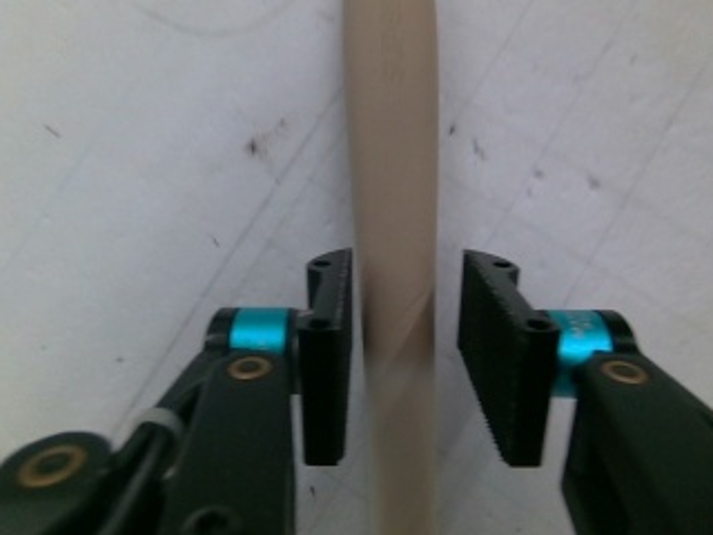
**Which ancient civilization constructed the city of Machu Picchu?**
The Inca civilization

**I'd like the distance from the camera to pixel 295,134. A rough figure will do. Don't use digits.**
One hundred twenty-eight millimetres

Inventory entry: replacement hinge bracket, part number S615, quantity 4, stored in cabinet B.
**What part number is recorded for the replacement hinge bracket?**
The recorded part number is S615.

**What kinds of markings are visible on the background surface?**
The surface bears faint thin lines and scattered small dark specks.

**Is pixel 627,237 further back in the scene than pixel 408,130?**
Yes

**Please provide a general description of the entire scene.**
A long, smooth, tan object resembling a wooden handle extends vertically through the view. Two black gripper jaws with bright blue fittings are positioned on either side of it. A pale, marked surface fills the background.

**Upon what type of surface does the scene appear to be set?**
A scuffed, whitish flat surface

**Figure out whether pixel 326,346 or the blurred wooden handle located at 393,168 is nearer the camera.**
Pixel 326,346

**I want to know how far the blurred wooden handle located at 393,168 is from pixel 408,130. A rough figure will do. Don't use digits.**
Eight millimetres

